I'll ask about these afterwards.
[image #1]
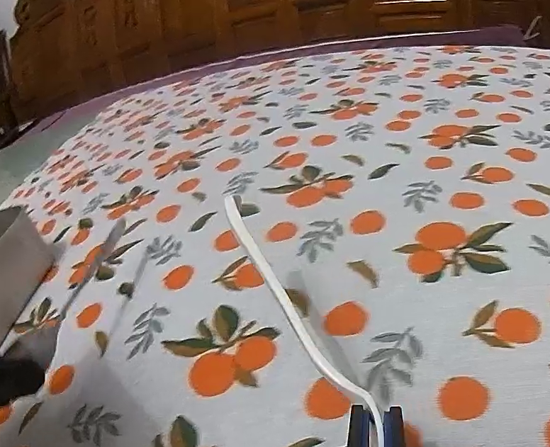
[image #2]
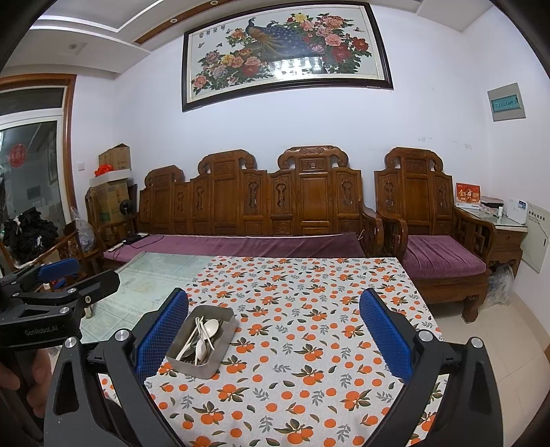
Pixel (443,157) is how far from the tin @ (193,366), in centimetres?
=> 195.9 centimeters
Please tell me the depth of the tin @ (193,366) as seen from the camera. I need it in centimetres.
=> 35.1 centimeters
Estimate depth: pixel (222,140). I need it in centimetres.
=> 162.0 centimeters
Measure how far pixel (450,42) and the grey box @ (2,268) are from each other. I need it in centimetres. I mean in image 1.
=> 100.5 centimeters
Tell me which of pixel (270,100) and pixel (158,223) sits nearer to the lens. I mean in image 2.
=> pixel (270,100)
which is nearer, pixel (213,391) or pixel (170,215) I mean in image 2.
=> pixel (213,391)
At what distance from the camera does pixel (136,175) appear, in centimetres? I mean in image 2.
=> 193.1 centimeters
